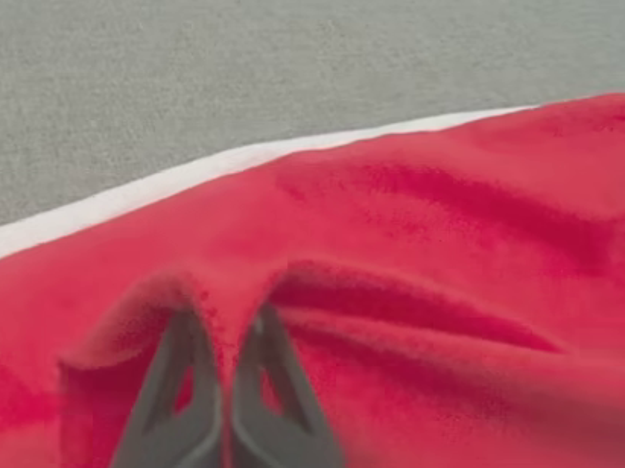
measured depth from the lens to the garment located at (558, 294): 24 cm.
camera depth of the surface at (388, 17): 34 cm.
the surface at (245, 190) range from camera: 22 cm.
